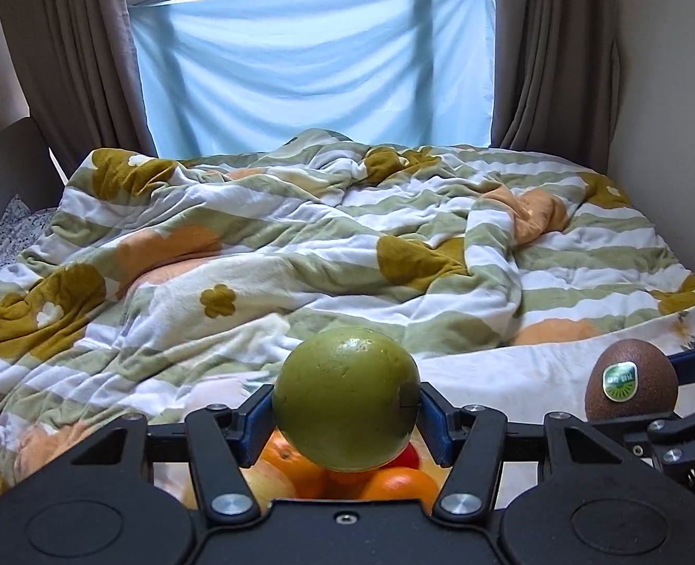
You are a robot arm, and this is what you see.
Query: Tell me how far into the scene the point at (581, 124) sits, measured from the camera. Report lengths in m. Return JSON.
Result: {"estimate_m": 1.148}
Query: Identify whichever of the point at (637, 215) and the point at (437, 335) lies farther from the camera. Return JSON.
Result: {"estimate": "point at (637, 215)"}
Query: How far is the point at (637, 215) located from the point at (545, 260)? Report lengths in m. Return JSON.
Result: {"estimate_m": 0.380}
